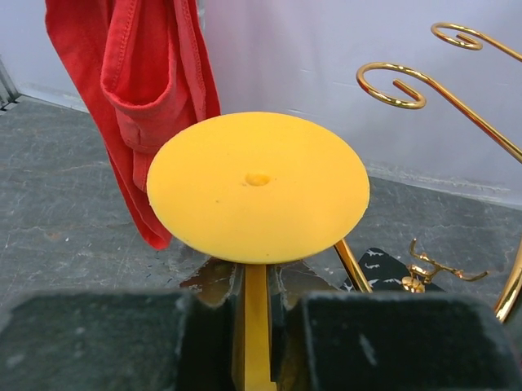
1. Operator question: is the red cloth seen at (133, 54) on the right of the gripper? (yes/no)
No.
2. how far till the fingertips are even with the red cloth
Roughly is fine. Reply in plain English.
Around 9 centimetres to go.
